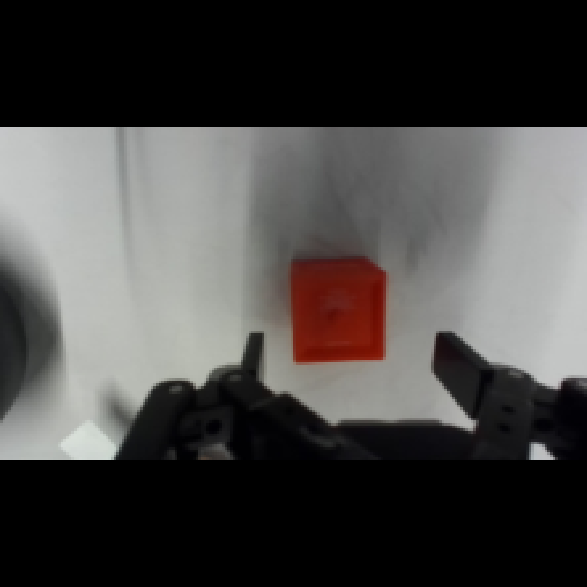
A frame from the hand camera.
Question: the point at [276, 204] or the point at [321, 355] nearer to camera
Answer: the point at [321, 355]

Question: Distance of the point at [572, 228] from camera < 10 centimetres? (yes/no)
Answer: no

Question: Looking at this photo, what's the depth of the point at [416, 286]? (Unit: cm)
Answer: around 23.1 centimetres

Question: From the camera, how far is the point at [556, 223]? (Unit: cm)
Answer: around 21.9 centimetres

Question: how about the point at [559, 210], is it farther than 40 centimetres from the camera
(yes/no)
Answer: no

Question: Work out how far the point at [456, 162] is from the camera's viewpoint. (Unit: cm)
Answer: around 21.2 centimetres

